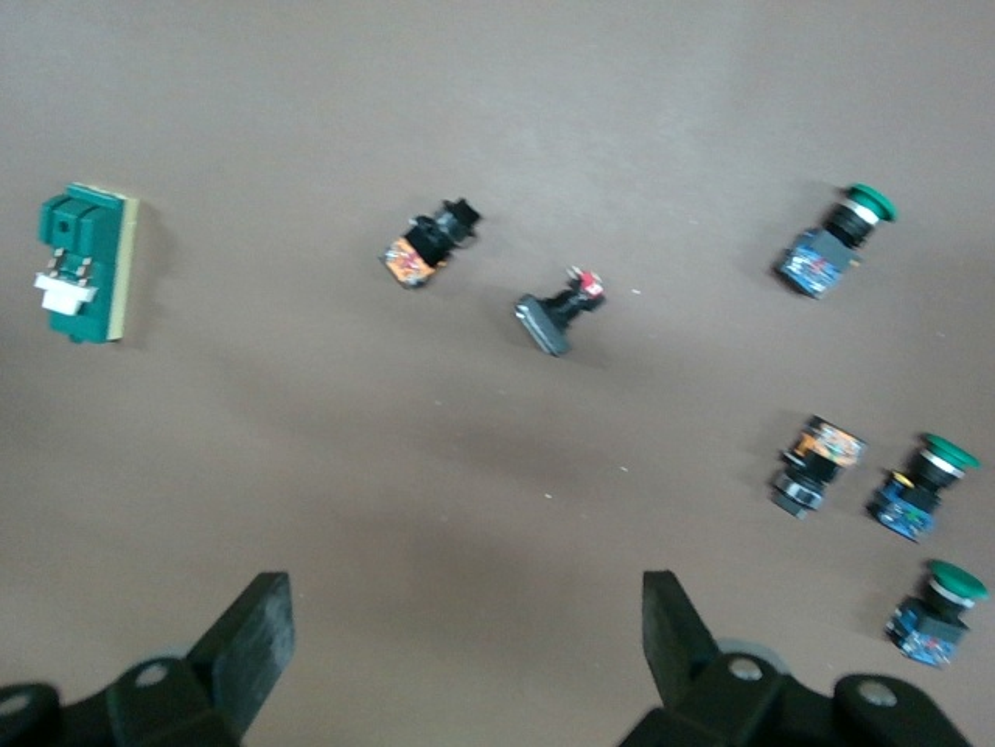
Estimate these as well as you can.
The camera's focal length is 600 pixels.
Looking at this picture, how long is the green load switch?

around 12.5 cm

